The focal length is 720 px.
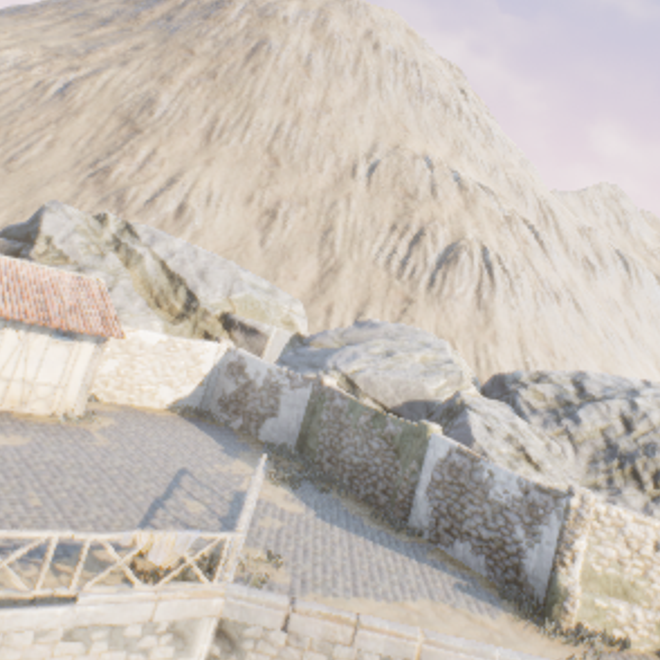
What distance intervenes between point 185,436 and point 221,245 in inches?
1201

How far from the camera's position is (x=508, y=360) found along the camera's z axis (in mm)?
54249

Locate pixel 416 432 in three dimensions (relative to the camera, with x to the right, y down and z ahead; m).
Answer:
(3.00, 3.20, 24.86)

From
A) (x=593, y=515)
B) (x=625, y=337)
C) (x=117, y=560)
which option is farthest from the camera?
(x=625, y=337)

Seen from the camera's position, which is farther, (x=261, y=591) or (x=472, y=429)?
(x=472, y=429)

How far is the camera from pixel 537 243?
72.2 meters

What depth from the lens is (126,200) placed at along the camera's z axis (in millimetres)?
57705

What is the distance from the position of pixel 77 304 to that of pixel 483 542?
1593 centimetres

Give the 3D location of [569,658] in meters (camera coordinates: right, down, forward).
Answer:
(5.54, 7.25, 17.57)

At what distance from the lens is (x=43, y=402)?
26.6 m

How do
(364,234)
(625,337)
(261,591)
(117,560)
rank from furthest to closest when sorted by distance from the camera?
(625,337)
(364,234)
(261,591)
(117,560)

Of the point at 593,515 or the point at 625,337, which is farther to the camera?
the point at 625,337

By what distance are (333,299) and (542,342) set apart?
17687 mm

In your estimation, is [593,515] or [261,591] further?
[593,515]

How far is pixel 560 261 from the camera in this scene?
243 ft

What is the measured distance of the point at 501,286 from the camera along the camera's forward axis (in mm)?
60299

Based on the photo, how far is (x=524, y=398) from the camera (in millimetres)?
31147

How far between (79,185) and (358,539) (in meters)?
46.1

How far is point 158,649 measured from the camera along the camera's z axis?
52.8ft

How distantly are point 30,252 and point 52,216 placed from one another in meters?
2.85

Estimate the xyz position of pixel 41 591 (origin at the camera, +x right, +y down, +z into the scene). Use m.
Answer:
(-4.87, 4.32, 14.58)

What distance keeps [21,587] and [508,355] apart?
146 ft

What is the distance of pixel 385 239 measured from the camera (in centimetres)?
6248
